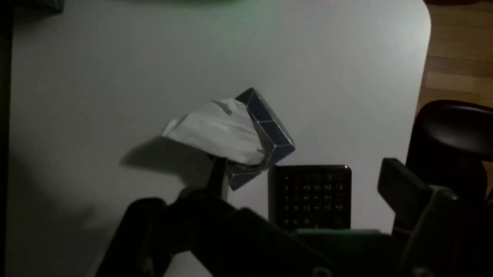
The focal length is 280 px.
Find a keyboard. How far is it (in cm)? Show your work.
Pixel: (312, 198)
Edge pixels: (274, 198), (350, 197)
Size in the image = sqrt((350 - 274)**2 + (198 - 197)**2) = 76 px
Actual size ~ 13.8 cm
Depth = focal length * actual size / size in the image = 280 * 13.8 / 76 = 50.8 cm
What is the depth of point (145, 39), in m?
0.547
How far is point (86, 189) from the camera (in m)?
0.600
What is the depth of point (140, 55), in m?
0.551
